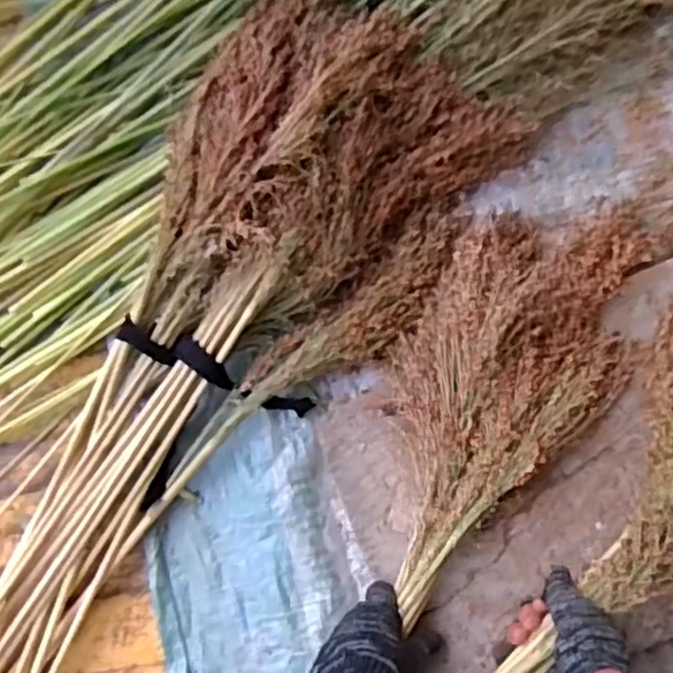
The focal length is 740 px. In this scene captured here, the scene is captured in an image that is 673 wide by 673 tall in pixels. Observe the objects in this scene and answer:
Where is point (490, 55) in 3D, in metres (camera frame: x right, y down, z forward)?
(0.143, -0.252, 0.718)

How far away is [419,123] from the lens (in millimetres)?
711

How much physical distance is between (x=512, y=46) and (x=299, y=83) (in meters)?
0.21

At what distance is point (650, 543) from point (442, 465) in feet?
0.58

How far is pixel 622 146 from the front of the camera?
0.74 meters

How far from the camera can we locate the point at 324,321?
703 millimetres

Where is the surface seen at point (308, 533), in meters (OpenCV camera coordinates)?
(-0.027, 0.195, 0.705)

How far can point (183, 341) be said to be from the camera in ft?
2.33

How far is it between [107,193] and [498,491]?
0.50 meters

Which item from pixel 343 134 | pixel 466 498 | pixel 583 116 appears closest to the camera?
pixel 466 498

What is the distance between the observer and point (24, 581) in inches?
27.91

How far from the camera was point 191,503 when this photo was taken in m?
0.73

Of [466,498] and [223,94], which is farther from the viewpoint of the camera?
[223,94]

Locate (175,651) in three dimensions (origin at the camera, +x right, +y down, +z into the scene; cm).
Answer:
(-16.1, 31.8, 71.2)

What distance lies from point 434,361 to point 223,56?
330mm

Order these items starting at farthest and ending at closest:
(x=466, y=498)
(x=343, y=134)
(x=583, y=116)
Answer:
(x=583, y=116) > (x=343, y=134) > (x=466, y=498)

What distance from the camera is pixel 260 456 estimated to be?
72.7 centimetres

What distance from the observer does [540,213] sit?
2.394ft

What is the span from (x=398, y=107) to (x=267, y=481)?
368 millimetres

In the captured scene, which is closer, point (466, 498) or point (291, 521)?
point (466, 498)

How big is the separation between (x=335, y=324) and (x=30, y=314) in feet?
1.07

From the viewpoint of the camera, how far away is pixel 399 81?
0.69 m
